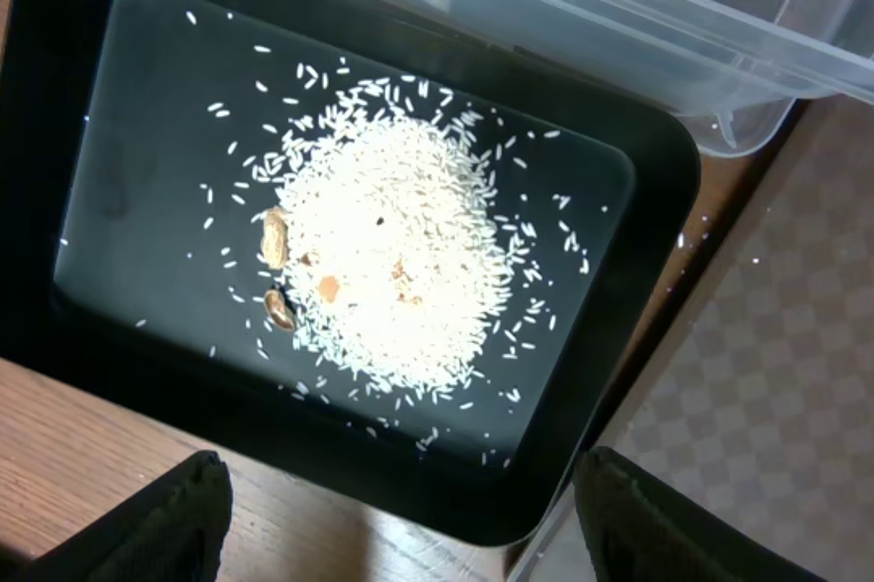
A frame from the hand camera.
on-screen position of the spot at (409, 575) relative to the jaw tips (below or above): Below.
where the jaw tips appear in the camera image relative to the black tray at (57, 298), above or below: Below.
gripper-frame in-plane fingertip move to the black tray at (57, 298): Left: 0.174m / down: 0.049m.
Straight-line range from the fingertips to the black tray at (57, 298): 0.247m.
